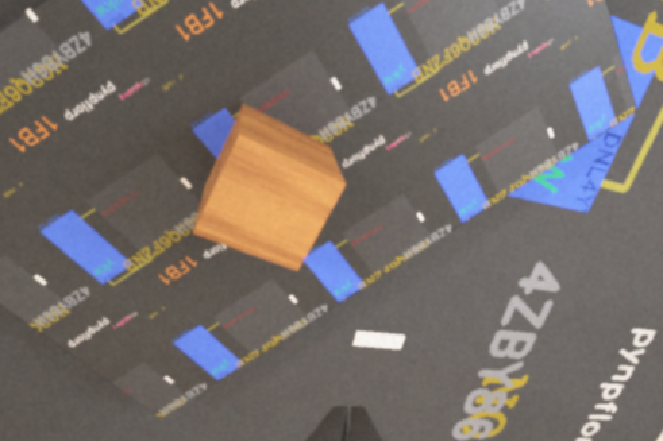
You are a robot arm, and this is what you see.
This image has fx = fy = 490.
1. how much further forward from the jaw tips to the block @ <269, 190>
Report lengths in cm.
2.1 cm
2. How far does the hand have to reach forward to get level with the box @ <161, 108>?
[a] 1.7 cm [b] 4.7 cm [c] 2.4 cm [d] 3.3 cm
[b]
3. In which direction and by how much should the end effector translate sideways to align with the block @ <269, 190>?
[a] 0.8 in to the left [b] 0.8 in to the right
[a]
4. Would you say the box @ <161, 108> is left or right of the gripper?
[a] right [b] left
[b]
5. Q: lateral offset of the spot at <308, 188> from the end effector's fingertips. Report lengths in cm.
1.0 cm to the left
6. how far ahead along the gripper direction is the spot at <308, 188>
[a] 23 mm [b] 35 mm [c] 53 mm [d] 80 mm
[a]
